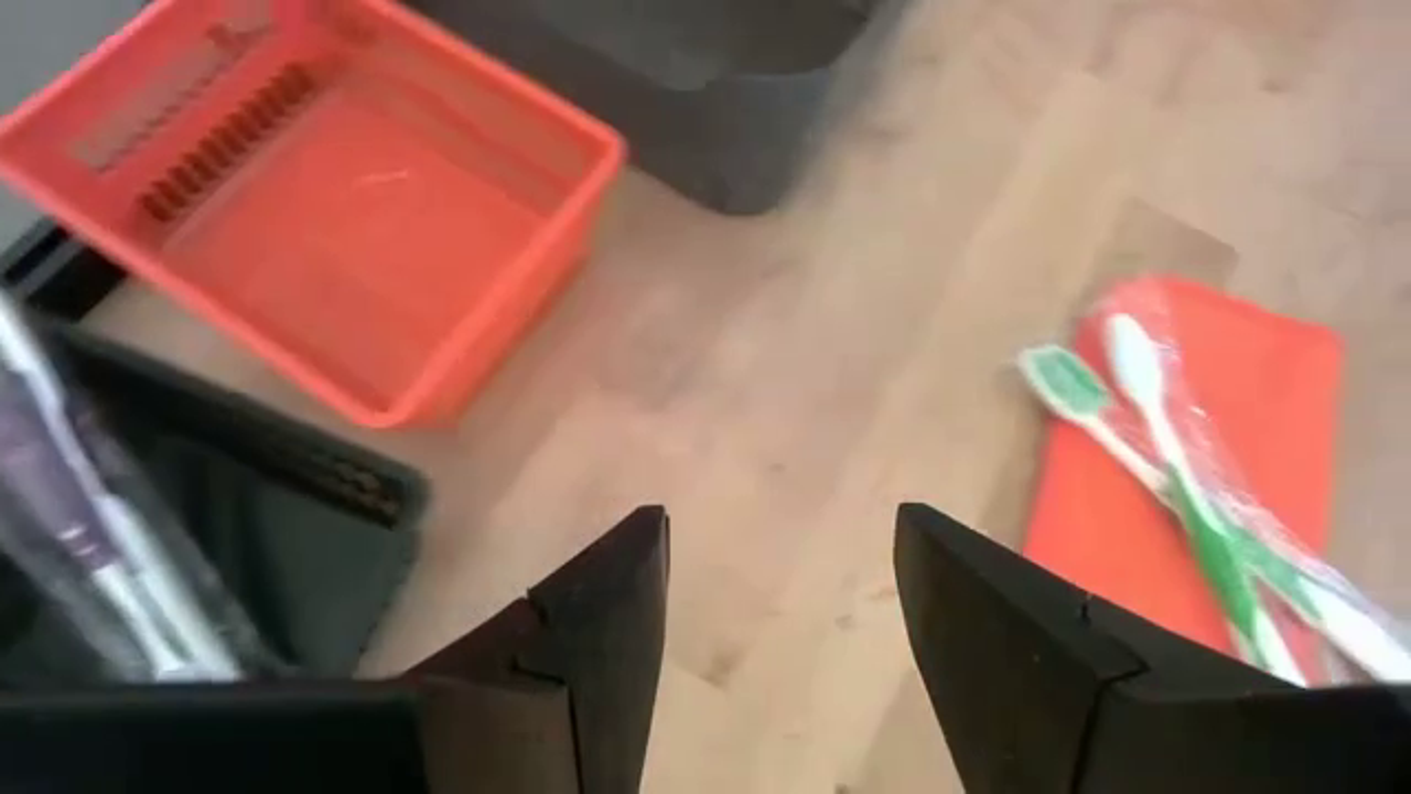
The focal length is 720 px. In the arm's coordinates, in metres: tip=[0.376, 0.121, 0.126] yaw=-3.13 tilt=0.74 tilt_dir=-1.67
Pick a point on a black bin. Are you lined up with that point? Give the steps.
Black bin: at (199, 550)
Going straight down, the gripper lands at: (707, 614)
Gap right in the picture ≈ -0.146 m
Gap up in the picture ≈ 0.014 m
Picture right, in the arm's axes = (cos(yaw), sin(yaw)) = (cos(-3.13), sin(-3.13)) = (-1.000, -0.012)
Picture up, in the arm's axes = (-sin(yaw), cos(yaw)) = (0.012, -1.000)
Move = gap right * picture right + gap up * picture up = -0.146 * (-1.000, -0.012) + 0.014 * (0.012, -1.000) = (0.146, -0.012) m
Goal = tip + move = (0.376, 0.121) + (0.146, -0.012) = (0.522, 0.109) m
Distance to move = sqrt(0.146^2 + (-0.012)^2) = 0.146 m
Lined up (within 0.02 m)? 0.146 >= 0.02, so no
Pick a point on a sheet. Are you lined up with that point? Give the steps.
Sheet: at (1235, 378)
Going straight down, the gripper lands at: (707, 614)
Gap right in the picture ≈ 0.197 m
Gap up in the picture ≈ 0.084 m
Picture right, in the arm's axes = (cos(yaw), sin(yaw)) = (cos(-3.13), sin(-3.13)) = (-1.000, -0.012)
Picture up, in the arm's axes = (-sin(yaw), cos(yaw)) = (0.012, -1.000)
Move = gap right * picture right + gap up * picture up = 0.197 * (-1.000, -0.012) + 0.084 * (0.012, -1.000) = (-0.196, -0.086) m
Goal = tip + move = (0.376, 0.121) + (-0.196, -0.086) = (0.180, 0.035) m
Distance to move = sqrt((-0.196)^2 + (-0.086)^2) = 0.214 m
Lined up (within 0.02 m)? 0.214 >= 0.02, so no
